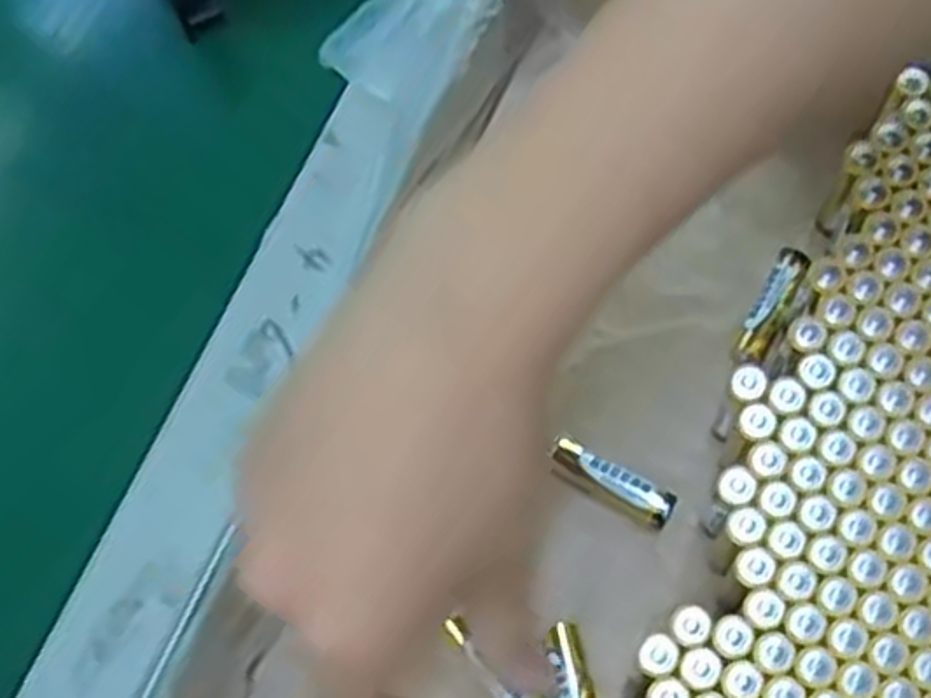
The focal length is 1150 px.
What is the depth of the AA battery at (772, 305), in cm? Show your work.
Edges: (796, 249), (744, 363)
Actual span ≈ 4.8 cm
Span in the image = sqrt((796 - 744)^2 + (363 - 249)^2) = 125 px
Depth = focal length * actual span / span in the image = 1150 * 4.8 / 125 = 44.2 cm
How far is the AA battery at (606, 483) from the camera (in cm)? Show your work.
Edges: (552, 448), (671, 517)
Actual span ≈ 5.0 cm
Span in the image = sqrt((671 - 552)^2 + (517 - 448)^2) = 138 px
Depth = focal length * actual span / span in the image = 1150 * 5.0 / 138 = 41.7 cm
